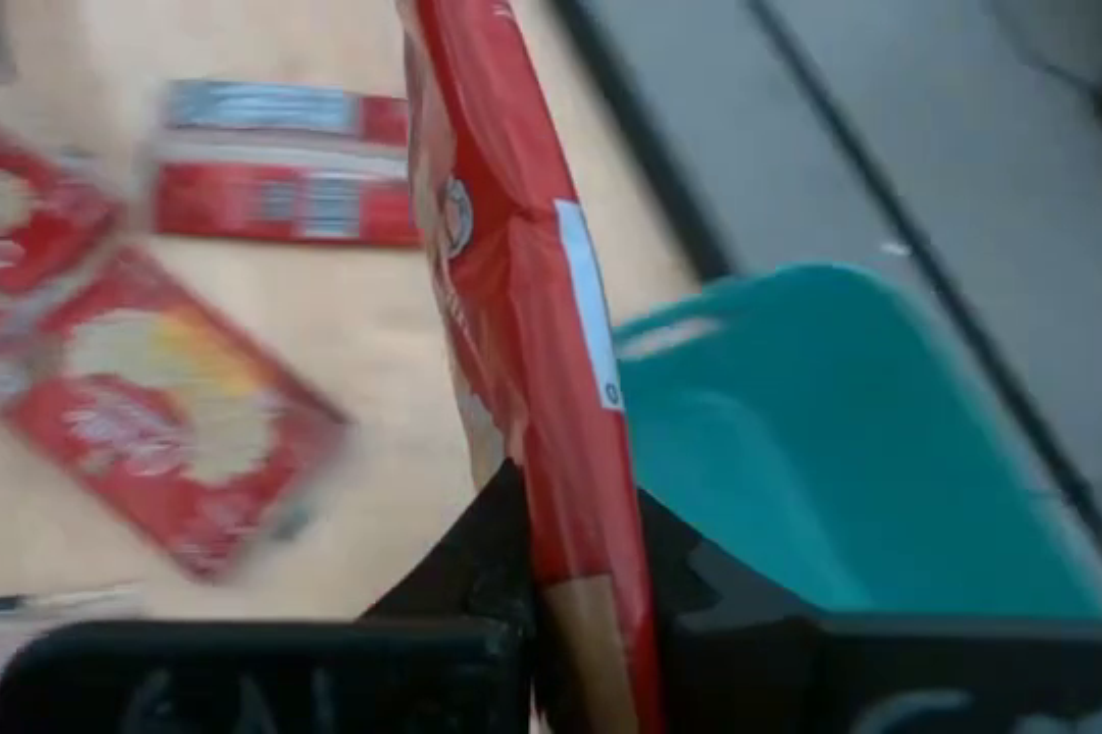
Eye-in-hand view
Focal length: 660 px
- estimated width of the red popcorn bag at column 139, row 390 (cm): 10.1
